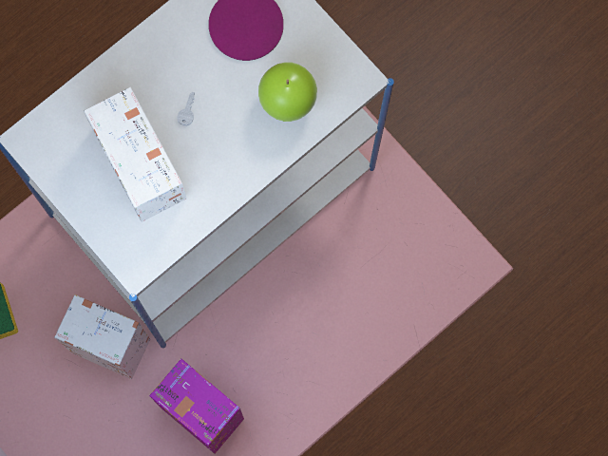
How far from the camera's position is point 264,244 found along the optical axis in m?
2.026

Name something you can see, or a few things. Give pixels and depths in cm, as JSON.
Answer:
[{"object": "key", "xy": [186, 112], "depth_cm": 166.8}]

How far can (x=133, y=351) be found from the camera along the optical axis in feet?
6.270

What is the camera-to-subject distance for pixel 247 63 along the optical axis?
168.6cm

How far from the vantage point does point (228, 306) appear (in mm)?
2019

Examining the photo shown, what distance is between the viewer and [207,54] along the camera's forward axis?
1688 mm

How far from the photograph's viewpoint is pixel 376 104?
9.764ft

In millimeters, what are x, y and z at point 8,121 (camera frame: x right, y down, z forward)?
(-612, -221, 2962)

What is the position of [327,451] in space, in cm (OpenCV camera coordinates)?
(4.6, 44.1, 282.0)

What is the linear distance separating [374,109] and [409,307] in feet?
3.338

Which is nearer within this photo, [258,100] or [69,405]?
[258,100]

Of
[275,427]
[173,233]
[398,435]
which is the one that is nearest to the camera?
[173,233]

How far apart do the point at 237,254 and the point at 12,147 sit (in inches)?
17.90

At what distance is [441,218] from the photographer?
2.050 metres

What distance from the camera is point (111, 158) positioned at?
1.584 m

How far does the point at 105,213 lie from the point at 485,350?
1382 millimetres

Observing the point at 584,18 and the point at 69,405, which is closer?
the point at 69,405

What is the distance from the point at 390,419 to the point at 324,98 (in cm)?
128.2
